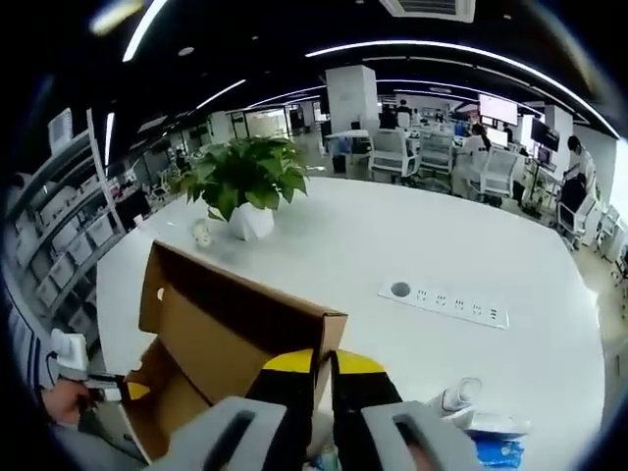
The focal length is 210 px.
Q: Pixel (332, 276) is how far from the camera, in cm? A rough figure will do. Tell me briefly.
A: In camera coordinates, pixel (332, 276) has a depth of 45 centimeters.
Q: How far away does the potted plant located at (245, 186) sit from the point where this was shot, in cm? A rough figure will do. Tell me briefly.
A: The estimated depth of the potted plant located at (245, 186) from the camera is 48 centimeters.
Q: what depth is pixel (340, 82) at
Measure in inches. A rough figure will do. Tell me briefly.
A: The camera sees pixel (340, 82) at a depth of 147 inches.
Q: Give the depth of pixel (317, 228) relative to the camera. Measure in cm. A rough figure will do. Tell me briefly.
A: The depth of pixel (317, 228) is 62 centimeters.
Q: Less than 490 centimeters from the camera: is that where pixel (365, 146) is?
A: yes
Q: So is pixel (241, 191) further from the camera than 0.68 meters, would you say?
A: no
